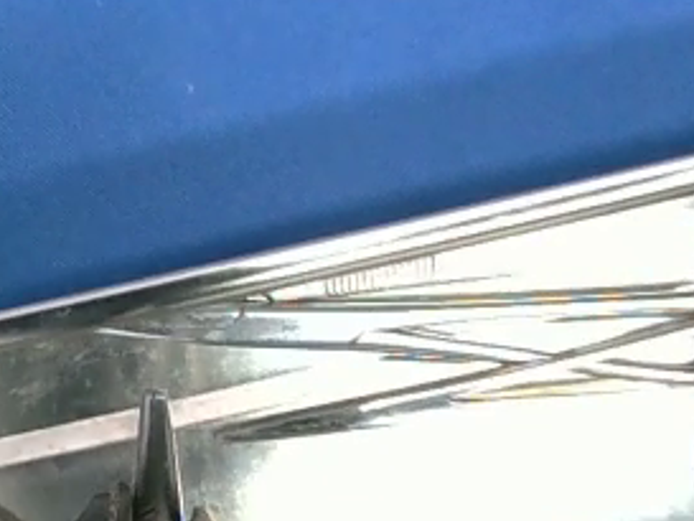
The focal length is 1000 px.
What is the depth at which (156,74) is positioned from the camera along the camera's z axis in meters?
0.177

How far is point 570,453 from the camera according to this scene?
20.0 centimetres

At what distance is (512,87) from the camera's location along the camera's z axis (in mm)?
188

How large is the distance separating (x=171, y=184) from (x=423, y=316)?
2.06 inches

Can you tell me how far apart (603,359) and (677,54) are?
0.181ft

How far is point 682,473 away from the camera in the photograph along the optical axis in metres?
0.205

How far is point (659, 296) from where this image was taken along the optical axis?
0.197 metres

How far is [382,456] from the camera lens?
193 millimetres

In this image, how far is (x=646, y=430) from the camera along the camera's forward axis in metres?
0.202

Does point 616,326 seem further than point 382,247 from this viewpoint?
Yes

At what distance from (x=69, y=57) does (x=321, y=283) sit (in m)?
0.060

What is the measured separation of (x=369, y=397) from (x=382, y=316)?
0.016m

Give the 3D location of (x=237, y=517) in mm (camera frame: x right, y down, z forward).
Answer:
(-21, 50, 190)

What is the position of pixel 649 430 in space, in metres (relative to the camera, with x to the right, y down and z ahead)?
(0.057, 0.033, 0.202)

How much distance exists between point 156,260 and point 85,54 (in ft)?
0.125

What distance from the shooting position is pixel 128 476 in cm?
18.5

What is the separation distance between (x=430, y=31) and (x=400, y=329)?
0.172 feet

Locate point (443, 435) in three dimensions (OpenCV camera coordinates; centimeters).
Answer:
(1.8, 3.4, 19.5)

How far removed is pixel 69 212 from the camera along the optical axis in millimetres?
177
